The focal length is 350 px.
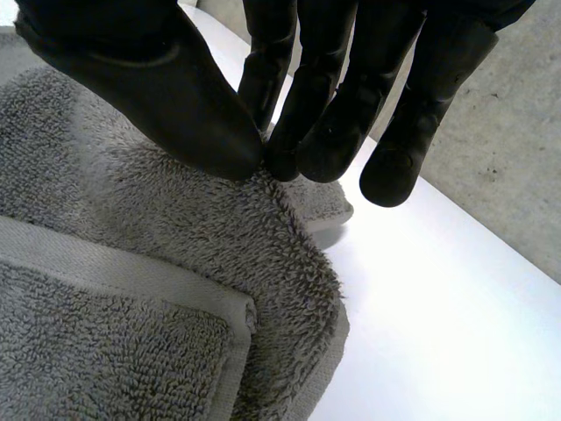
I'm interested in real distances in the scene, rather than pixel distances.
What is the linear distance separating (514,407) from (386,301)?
0.388ft

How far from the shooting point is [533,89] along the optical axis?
19.61 inches

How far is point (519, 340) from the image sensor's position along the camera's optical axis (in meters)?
0.338

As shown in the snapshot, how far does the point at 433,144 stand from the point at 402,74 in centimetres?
13.5

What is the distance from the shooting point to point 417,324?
282 millimetres

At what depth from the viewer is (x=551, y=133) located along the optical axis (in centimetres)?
49.5

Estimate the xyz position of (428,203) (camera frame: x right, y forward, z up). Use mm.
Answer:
(227, 518, 6)

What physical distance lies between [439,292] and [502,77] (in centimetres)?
38.2

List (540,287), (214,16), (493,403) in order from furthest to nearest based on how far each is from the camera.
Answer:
(214,16), (540,287), (493,403)

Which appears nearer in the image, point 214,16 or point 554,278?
point 554,278

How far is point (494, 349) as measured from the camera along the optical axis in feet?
1.001

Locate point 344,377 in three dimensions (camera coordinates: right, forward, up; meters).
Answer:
(0.041, 0.209, -0.103)

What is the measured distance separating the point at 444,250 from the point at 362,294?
7.60 inches

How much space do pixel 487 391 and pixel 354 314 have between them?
4.69 inches

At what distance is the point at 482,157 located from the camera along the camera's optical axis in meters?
0.555

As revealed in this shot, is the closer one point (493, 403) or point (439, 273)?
point (493, 403)

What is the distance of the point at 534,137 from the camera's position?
0.508 meters

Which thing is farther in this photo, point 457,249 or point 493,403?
point 457,249

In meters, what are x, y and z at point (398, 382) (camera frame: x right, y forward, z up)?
(0.079, 0.225, -0.115)

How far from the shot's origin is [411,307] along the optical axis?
0.965 feet

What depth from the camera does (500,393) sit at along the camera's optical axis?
265 millimetres

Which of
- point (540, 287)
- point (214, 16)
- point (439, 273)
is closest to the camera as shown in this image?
point (439, 273)

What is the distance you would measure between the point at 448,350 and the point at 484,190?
1.248 ft
